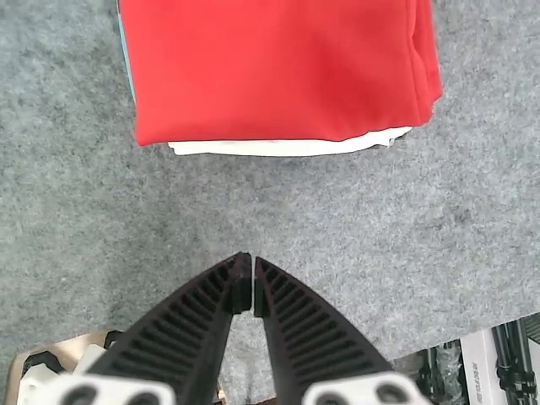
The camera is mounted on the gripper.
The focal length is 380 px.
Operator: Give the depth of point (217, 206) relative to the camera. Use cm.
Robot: Approximately 25.7 cm
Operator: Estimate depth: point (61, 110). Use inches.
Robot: Approximately 9.0 in
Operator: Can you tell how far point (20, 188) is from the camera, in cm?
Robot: Approximately 23.6 cm
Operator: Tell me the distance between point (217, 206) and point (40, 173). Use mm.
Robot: Approximately 109 mm
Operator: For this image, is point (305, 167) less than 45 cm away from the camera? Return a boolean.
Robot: True
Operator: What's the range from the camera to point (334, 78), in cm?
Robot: Approximately 17.4 cm
